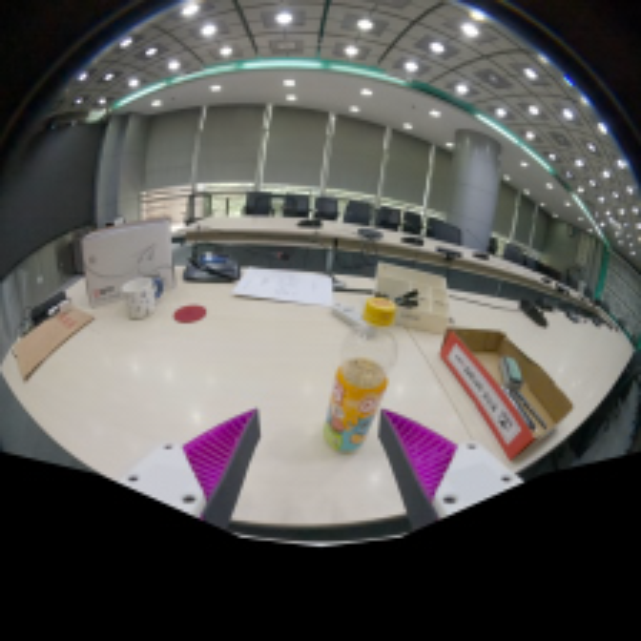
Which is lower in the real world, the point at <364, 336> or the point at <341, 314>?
The point at <341, 314>.

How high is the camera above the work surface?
30.2 centimetres.

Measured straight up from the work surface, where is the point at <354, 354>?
16.2 centimetres.

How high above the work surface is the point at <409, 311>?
4.7 centimetres.

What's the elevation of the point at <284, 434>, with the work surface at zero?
0.0 centimetres.

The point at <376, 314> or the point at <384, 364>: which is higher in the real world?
The point at <376, 314>.

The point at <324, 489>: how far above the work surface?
0.0 centimetres.

